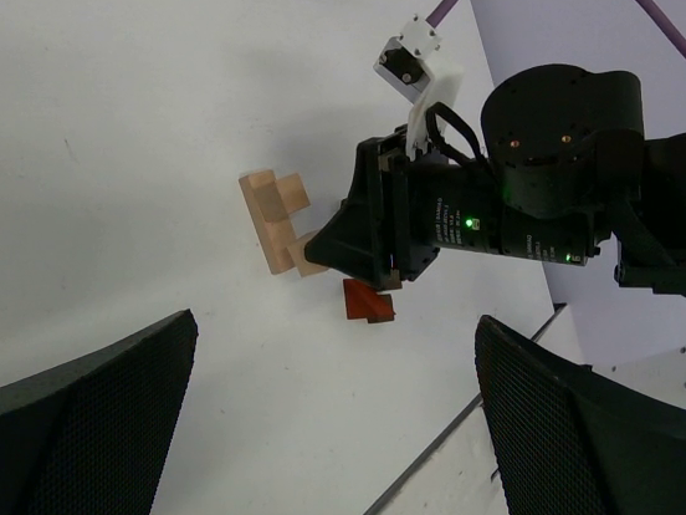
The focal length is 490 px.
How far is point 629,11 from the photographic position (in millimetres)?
729

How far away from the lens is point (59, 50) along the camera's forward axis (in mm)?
336

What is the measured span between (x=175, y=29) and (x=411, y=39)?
223 millimetres

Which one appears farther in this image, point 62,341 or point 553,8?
point 553,8

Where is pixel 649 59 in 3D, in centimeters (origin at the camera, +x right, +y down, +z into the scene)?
(46.7, -30.2, 72.9)

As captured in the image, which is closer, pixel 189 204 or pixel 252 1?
pixel 189 204

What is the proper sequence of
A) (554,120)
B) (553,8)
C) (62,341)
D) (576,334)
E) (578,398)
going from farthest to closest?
1. (576,334)
2. (553,8)
3. (62,341)
4. (554,120)
5. (578,398)

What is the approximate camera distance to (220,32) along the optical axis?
0.44 m

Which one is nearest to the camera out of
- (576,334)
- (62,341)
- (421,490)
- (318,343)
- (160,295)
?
(62,341)

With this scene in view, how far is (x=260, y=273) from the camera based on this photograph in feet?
1.41

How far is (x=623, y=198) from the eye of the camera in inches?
9.26

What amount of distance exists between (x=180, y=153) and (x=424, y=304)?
338mm

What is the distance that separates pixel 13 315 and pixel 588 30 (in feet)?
2.82

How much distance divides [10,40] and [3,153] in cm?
7.7

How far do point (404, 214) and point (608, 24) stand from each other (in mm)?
669

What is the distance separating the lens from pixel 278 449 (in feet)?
1.35

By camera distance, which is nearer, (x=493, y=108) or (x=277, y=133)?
(x=493, y=108)

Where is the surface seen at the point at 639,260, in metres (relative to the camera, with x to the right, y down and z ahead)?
(0.156, 0.002, 0.251)

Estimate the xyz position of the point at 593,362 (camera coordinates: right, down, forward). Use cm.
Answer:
(48.6, 20.4, 92.7)

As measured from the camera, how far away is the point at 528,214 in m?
0.28

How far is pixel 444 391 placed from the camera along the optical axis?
0.60m

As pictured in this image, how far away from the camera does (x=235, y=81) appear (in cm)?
44.2

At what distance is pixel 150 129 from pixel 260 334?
0.609 feet
